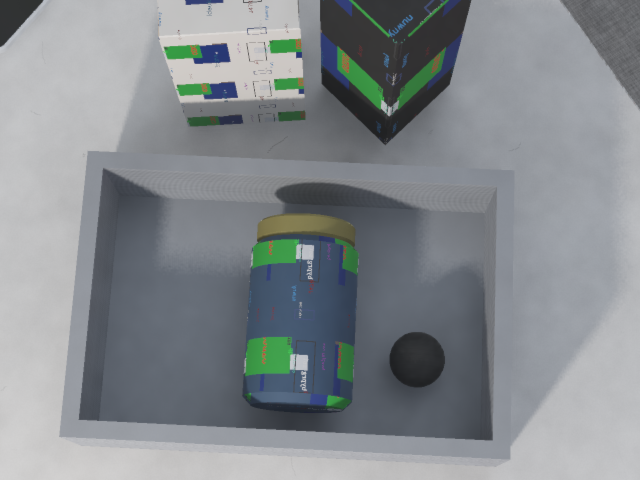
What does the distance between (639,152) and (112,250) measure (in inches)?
15.99

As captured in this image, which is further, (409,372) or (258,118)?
(258,118)

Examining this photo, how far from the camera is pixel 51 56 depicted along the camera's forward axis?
973mm

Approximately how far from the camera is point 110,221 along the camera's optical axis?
2.985ft

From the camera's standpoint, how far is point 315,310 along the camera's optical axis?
33.22 inches

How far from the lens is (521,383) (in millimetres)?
909

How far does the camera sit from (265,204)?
3.084 feet

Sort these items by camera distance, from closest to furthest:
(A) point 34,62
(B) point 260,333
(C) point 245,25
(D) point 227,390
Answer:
1. (C) point 245,25
2. (B) point 260,333
3. (D) point 227,390
4. (A) point 34,62

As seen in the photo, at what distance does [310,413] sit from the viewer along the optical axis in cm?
90.2

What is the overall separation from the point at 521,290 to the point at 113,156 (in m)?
0.315

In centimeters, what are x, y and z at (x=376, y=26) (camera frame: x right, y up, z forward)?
(3.5, 13.2, 76.9)

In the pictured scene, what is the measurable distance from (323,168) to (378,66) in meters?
0.088

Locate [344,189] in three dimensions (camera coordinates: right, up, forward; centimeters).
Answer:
(1.8, 3.6, 89.5)

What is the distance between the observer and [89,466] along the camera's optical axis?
89.7 cm

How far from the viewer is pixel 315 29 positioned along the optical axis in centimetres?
97.7

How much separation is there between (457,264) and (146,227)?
0.771 feet

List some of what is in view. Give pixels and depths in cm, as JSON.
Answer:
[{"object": "ball", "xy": [417, 359], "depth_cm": 87.1}]

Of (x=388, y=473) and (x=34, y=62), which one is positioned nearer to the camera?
(x=388, y=473)
